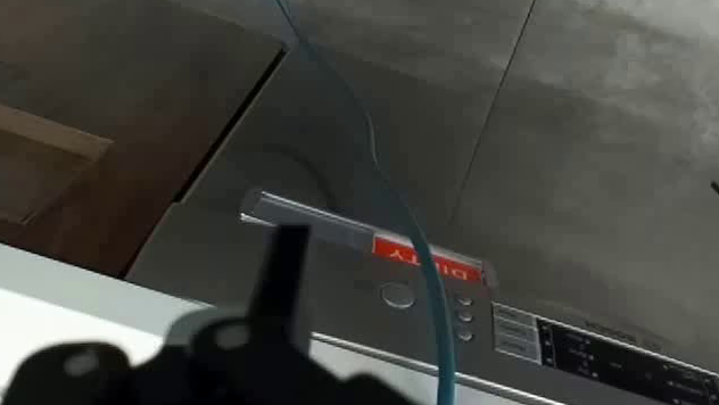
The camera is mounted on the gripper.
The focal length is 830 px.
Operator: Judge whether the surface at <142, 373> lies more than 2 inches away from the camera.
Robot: Yes.
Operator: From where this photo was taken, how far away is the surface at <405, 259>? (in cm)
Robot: Around 54.1 centimeters.
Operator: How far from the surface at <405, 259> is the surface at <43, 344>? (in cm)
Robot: Around 23.2 centimeters.
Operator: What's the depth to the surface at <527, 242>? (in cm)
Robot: Around 73.3 centimeters.
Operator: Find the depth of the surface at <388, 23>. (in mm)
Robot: Around 1159 millimeters.
